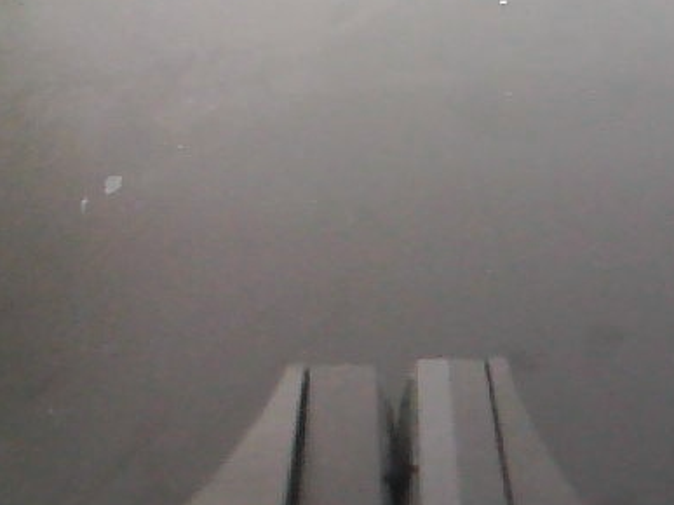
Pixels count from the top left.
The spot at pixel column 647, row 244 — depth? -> Roughly 33.5 centimetres.
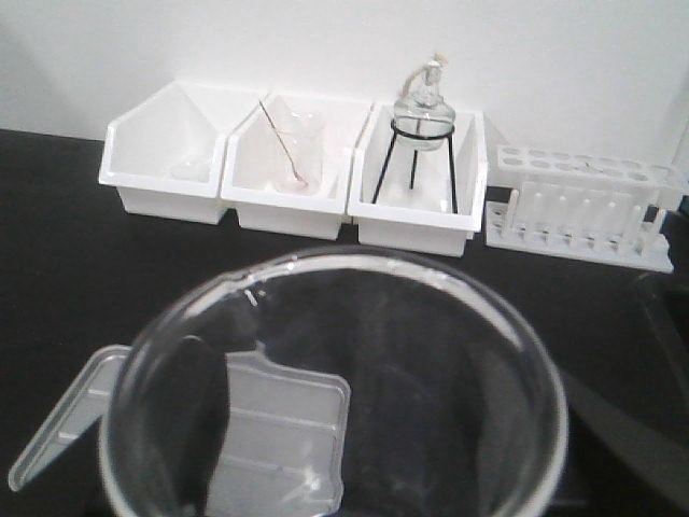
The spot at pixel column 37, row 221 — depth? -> Roughly 69.0 centimetres.
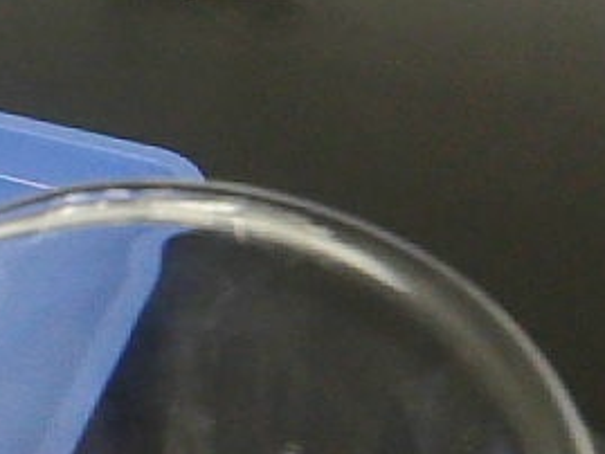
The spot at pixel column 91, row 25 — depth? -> Roughly 79.1 centimetres.
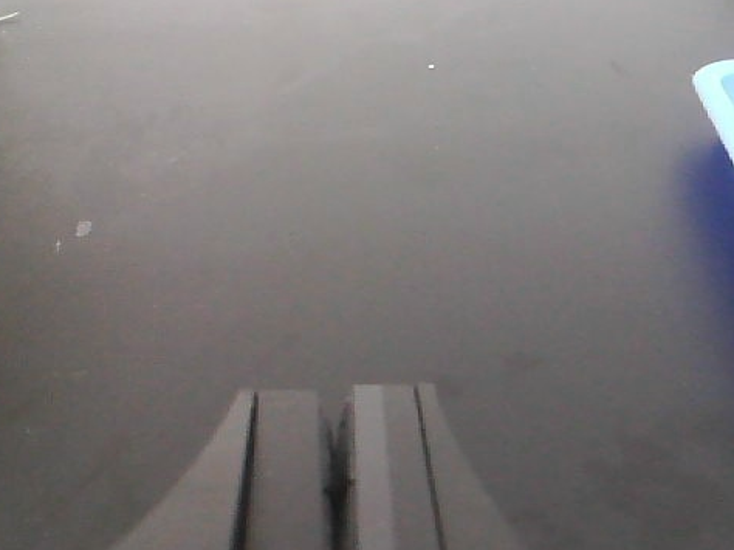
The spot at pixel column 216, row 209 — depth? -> Roughly 40.0 centimetres.
